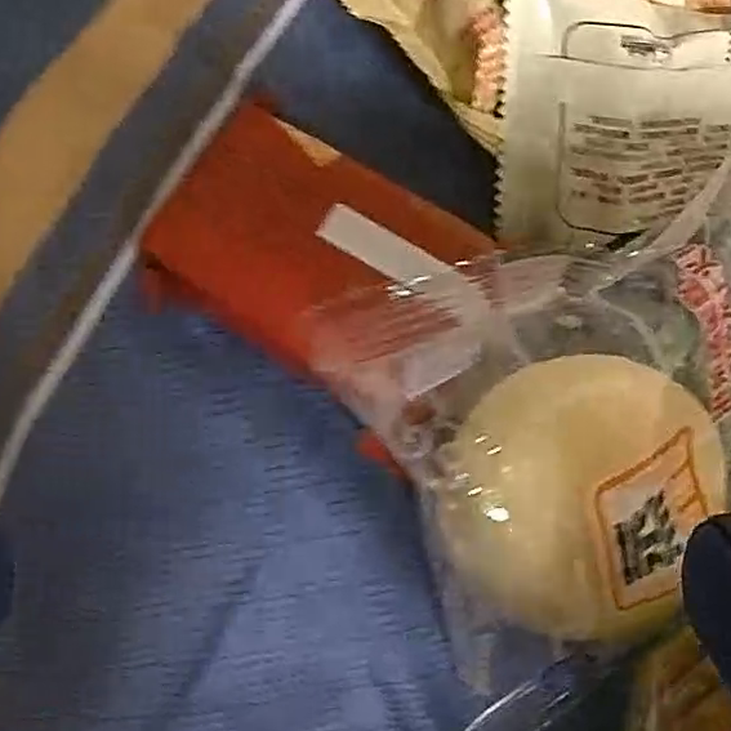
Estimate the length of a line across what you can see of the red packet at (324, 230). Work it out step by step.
True size ~ 4.3 cm
Opposite edges: (254, 341), (365, 168)
Apparent size = sqrt((365 - 254)**2 + (341 - 168)**2) = 206 px
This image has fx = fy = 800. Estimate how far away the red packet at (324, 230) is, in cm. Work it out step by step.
Distance from the camera = focal length * true size / apparent size = 800 * 4.3 / 206 = 16.7 cm
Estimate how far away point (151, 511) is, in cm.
16.6
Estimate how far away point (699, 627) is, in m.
0.10
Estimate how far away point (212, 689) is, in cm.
15.7
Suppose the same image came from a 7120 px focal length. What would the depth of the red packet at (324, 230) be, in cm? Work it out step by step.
Distance from the camera = focal length * true size / apparent size = 7120 * 4.3 / 206 = 148.6 cm
